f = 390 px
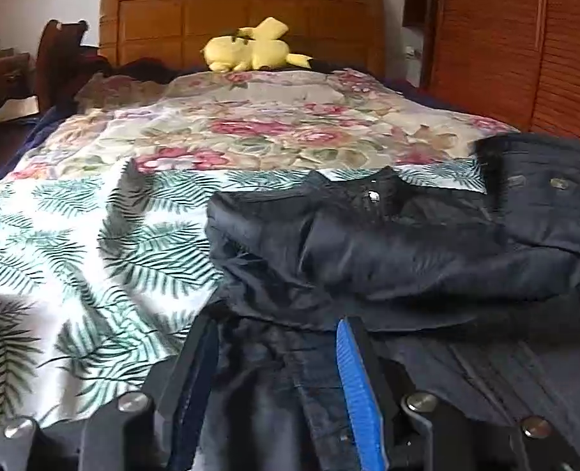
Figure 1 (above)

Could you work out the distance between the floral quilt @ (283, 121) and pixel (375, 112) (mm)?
334 millimetres
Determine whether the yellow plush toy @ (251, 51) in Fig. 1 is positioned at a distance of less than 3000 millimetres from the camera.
Yes
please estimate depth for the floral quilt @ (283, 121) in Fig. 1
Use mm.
1123 millimetres
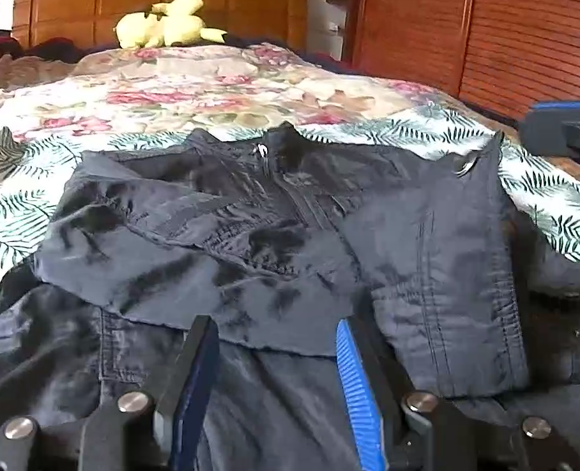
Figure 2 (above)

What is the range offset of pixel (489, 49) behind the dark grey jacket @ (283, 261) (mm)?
645 millimetres
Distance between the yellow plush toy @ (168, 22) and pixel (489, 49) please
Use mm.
1245 millimetres
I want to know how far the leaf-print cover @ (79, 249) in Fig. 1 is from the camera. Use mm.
434 millimetres
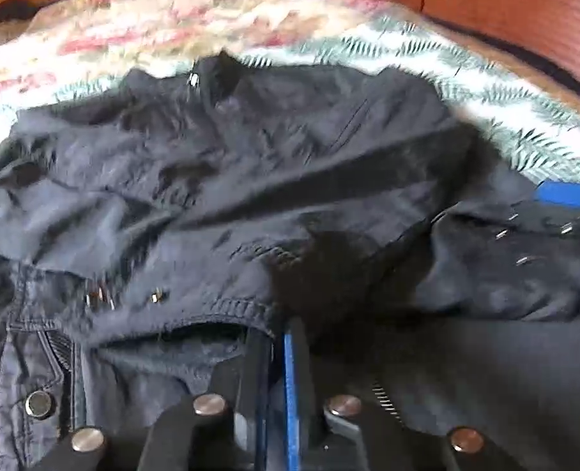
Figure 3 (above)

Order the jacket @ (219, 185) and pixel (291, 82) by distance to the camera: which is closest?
The jacket @ (219, 185)
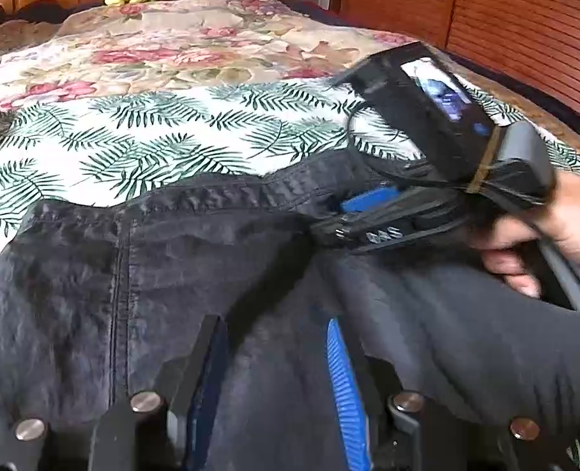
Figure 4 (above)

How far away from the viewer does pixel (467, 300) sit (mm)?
219 millimetres
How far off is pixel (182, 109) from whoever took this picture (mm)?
562 millimetres
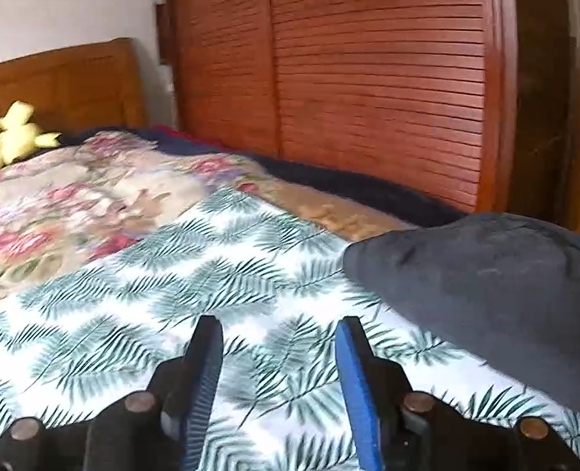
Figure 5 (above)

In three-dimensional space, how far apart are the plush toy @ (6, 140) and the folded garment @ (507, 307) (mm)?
1749 millimetres
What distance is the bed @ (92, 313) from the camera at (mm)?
539 millimetres
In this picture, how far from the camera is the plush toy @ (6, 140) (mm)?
1287 millimetres
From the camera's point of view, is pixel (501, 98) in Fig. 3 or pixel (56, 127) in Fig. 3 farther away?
Pixel (501, 98) in Fig. 3
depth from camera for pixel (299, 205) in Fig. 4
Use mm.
300 millimetres
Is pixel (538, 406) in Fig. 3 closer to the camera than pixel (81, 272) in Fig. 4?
Yes
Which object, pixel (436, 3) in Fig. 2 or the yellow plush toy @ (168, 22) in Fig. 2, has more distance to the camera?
The yellow plush toy @ (168, 22) in Fig. 2
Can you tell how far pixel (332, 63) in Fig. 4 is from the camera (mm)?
824 millimetres
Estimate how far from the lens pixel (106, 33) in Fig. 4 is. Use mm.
1081 millimetres
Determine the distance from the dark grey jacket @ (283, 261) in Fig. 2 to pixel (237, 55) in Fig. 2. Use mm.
1344 millimetres
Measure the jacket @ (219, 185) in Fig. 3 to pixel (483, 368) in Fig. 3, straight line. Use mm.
226 millimetres
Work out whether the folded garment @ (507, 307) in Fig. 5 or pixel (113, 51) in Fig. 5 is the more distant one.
Pixel (113, 51) in Fig. 5
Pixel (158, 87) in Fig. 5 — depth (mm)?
1931 millimetres
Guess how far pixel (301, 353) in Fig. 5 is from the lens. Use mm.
443 millimetres
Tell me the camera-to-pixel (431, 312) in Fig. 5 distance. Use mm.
398 millimetres
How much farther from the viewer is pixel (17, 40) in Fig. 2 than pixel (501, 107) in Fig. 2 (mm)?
237 millimetres
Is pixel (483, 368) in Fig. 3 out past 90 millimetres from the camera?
Yes
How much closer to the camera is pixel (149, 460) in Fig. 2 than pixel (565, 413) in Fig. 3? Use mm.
81 millimetres
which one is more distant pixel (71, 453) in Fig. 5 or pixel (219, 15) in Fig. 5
Pixel (219, 15) in Fig. 5
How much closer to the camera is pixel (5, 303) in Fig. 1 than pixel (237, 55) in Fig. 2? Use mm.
1096 millimetres
